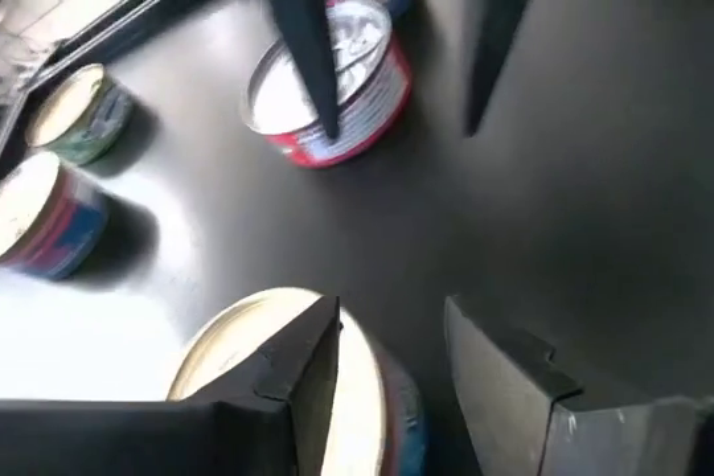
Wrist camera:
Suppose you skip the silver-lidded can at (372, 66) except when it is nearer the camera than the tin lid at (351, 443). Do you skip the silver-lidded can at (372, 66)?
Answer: yes
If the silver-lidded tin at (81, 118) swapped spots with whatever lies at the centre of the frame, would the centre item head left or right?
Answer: left
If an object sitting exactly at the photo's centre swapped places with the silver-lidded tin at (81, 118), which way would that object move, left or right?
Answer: left
